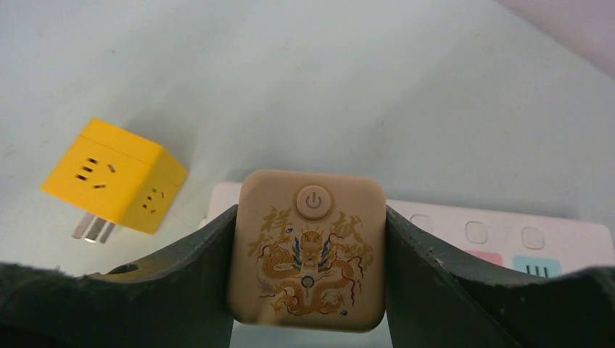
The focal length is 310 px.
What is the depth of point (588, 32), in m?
0.308
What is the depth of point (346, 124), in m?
0.287
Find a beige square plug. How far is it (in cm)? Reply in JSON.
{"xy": [306, 279], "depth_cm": 10.8}
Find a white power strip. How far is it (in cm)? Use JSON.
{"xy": [541, 246], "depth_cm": 22.6}
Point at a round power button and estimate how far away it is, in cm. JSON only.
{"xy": [312, 199], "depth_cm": 11.5}
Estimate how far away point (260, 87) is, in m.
0.297
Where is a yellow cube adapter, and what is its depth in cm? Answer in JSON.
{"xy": [118, 177], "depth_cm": 20.2}
